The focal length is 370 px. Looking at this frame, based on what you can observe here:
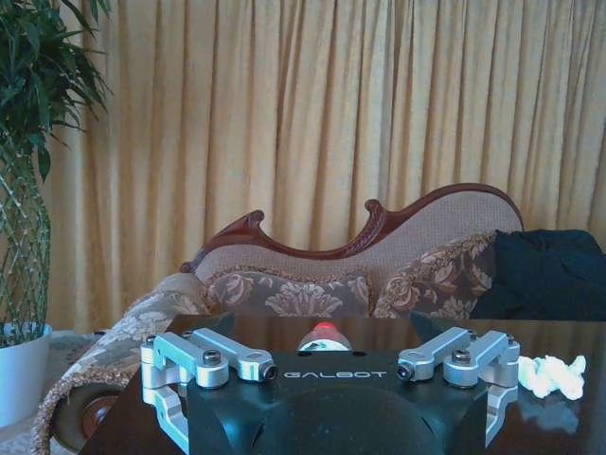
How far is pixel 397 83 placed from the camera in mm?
2289

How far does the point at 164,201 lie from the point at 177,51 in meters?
0.855

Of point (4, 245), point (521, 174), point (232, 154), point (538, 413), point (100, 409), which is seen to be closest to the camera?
point (538, 413)

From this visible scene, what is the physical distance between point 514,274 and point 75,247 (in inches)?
88.42

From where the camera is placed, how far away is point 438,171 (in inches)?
94.66

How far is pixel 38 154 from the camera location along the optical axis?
1639 millimetres

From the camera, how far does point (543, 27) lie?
7.699ft

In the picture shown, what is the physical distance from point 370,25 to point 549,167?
1.475 m

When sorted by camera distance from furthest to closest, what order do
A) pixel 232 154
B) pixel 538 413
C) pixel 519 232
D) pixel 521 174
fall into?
1. pixel 521 174
2. pixel 232 154
3. pixel 519 232
4. pixel 538 413

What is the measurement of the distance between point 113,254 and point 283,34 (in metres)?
1.614

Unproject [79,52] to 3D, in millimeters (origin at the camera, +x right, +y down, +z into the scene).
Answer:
(-932, -740, 1529)

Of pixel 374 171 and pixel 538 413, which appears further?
pixel 374 171

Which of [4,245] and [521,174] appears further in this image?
[521,174]

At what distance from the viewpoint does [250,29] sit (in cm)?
214.4

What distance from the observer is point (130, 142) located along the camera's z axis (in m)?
2.140

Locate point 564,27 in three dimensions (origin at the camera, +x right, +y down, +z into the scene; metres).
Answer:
(1.658, -1.299, 2.365)

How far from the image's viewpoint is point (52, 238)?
2.119 metres

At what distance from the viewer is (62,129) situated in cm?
205.4

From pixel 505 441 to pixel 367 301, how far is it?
128.5cm

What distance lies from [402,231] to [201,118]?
4.315 feet

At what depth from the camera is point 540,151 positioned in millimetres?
2461

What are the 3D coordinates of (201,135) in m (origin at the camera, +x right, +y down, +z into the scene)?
(-0.605, -0.566, 2.181)
